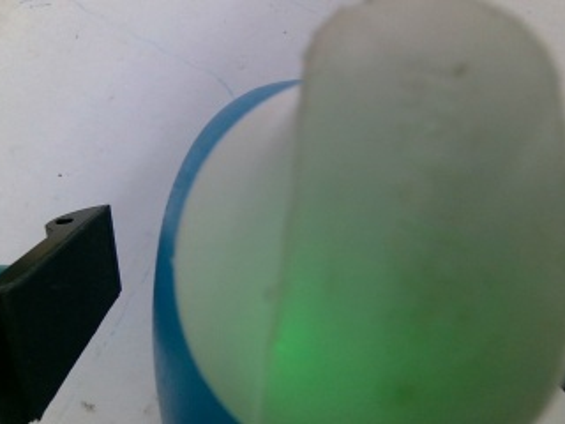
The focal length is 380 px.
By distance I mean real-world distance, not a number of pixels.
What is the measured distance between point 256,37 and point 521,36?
0.173 m

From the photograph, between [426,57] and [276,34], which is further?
[276,34]

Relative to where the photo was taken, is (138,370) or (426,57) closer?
(138,370)

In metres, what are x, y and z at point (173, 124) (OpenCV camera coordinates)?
(-0.067, -0.054, 0.233)

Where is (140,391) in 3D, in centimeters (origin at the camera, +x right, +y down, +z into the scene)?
(-7.7, 9.7, 20.1)

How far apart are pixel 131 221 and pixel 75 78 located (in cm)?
10.3

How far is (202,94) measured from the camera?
9.37 inches

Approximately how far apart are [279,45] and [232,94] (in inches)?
1.82

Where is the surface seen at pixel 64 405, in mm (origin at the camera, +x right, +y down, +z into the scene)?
(-117, 104, 198)

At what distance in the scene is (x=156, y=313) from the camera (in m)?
0.201

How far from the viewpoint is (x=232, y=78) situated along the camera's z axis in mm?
241

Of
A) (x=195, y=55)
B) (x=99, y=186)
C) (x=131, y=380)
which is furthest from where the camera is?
(x=195, y=55)

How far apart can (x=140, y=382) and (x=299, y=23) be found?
23.8 cm

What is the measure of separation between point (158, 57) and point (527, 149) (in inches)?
9.26

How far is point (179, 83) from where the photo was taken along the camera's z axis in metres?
0.239

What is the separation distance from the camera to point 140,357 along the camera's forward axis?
0.673 feet

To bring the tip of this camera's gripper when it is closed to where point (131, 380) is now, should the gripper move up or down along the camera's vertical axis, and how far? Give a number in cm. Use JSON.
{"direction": "down", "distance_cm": 8.4}

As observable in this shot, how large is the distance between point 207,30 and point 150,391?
0.221m

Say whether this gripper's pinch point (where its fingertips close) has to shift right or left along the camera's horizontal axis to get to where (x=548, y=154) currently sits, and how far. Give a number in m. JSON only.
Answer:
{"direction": "right", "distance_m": 0.157}

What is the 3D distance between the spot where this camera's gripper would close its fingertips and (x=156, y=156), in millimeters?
146

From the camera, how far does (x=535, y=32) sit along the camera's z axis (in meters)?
0.258

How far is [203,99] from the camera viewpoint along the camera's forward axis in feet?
0.778

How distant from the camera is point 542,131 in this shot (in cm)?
24.2

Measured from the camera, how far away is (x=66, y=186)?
22.3 cm

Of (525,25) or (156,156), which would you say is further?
(525,25)

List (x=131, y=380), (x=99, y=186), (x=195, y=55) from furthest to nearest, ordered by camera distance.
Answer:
1. (x=195, y=55)
2. (x=99, y=186)
3. (x=131, y=380)

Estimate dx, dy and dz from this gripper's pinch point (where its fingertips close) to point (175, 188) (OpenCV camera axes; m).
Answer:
(-0.066, -0.021, 0.106)
